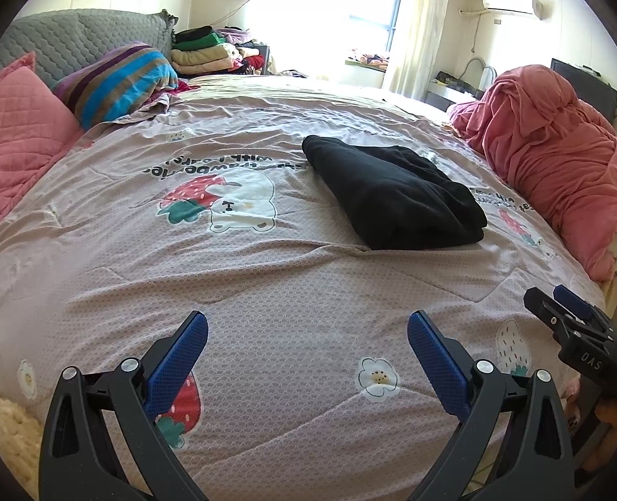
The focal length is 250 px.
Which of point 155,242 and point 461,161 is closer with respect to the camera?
point 155,242

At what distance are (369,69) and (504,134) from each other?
2543 mm

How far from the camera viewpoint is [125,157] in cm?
35.2

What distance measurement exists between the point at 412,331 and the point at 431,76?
11.514ft

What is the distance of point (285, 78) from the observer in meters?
1.319

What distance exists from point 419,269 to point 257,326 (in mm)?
170

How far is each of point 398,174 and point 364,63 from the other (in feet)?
9.639

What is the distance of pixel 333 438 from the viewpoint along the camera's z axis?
12.1cm

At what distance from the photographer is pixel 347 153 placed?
0.315m

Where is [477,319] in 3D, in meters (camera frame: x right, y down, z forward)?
(0.163, 0.067, 0.190)

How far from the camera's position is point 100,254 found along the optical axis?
0.620ft

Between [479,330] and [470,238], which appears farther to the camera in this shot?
[470,238]

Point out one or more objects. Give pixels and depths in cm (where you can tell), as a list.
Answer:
- black garment (395, 192): 23.6 cm
- bunched red quilt (547, 152)
- pink strawberry-print bedspread (267, 292): 19.6 cm

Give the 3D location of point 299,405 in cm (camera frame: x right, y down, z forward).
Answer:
(-0.6, 9.9, 13.5)

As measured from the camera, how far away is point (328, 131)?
537 millimetres

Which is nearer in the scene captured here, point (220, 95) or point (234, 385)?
point (234, 385)

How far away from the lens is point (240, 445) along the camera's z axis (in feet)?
0.360

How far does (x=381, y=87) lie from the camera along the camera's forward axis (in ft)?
7.946
